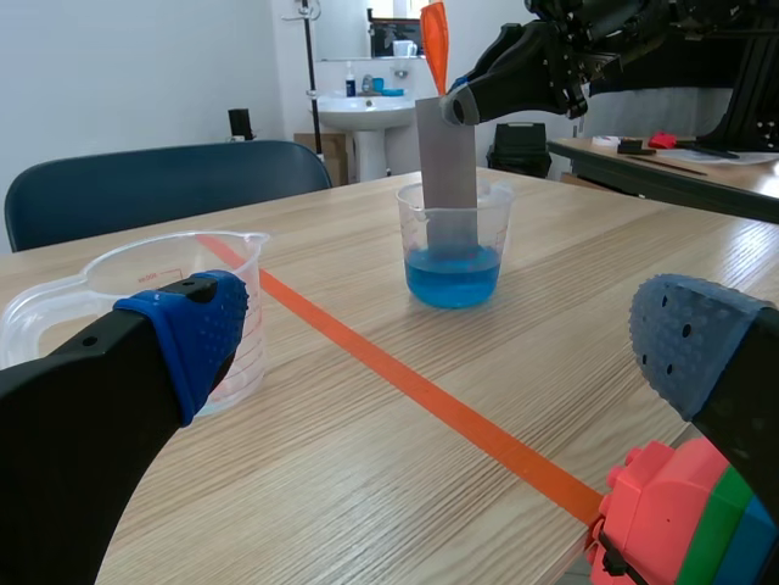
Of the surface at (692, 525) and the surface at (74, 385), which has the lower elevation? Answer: the surface at (692, 525)
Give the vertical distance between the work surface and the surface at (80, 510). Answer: ~130 mm
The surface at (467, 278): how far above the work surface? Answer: ~28 mm
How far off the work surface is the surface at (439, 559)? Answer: ~0 mm
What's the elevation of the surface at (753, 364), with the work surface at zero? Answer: ~142 mm
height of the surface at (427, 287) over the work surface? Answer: ~18 mm
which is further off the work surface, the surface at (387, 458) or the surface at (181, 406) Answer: the surface at (181, 406)
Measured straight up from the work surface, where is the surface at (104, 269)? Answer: ~82 mm
